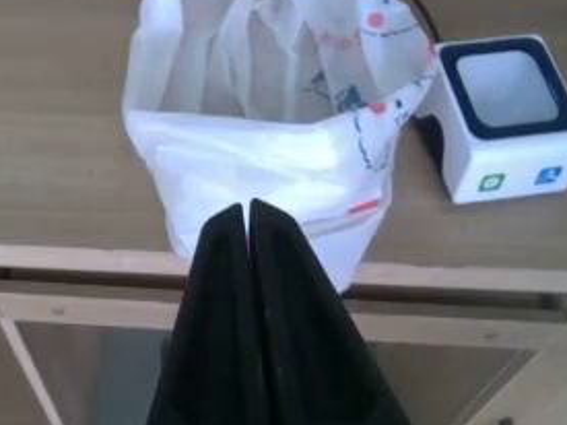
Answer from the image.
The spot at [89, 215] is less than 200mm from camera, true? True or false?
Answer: False.
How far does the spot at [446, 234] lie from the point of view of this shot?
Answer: 448mm.
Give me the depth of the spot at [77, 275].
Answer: 483mm.
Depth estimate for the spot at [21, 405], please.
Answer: 855mm.
